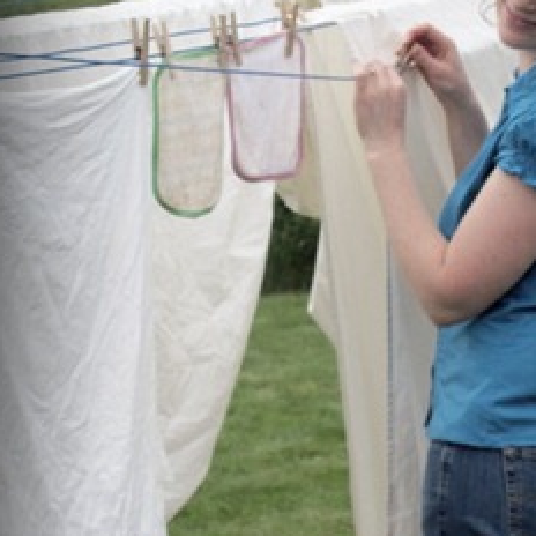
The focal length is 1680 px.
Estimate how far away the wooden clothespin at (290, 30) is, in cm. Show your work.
Opposite edges: (283, 0), (289, 56)
Actual size ≈ 8.9 cm
Size in the image = √((289 − 283)² + (56 − 0)²) = 56 px
Distance from the camera = focal length × actual size ÷ size in the image = 1680 × 8.9 ÷ 56 = 267.0 cm
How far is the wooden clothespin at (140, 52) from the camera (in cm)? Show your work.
Opposite edges: (143, 20), (143, 86)
Actual size ≈ 9.6 cm
Size in the image = 86 − 20 = 66 px
Distance from the camera = focal length × actual size ÷ size in the image = 1680 × 9.6 ÷ 66 = 244.4 cm
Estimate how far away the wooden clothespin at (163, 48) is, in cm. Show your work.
Opposite edges: (160, 22), (168, 68)
Actual size ≈ 6.8 cm
Size in the image = √((168 − 160)² + (68 − 22)²) = 47 px
Distance from the camera = focal length × actual size ÷ size in the image = 1680 × 6.8 ÷ 47 = 243.1 cm
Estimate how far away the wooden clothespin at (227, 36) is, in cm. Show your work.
Opposite edges: (222, 13), (231, 66)
Actual size ≈ 7.8 cm
Size in the image = √((231 − 222)² + (66 − 13)²) = 54 px
Distance from the camera = focal length × actual size ÷ size in the image = 1680 × 7.8 ÷ 54 = 242.7 cm
